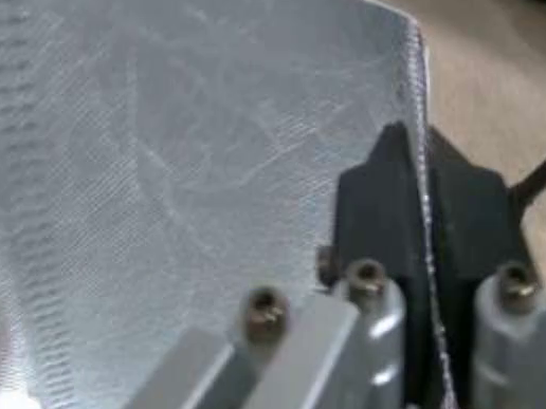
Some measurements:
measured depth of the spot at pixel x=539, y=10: 33.7 inches
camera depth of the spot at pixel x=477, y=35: 29.0 inches
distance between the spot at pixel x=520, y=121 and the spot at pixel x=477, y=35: 6.7 inches
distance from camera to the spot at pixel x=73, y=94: 7.2 inches
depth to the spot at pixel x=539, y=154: 22.8 inches
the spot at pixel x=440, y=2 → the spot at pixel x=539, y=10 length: 8.9 inches
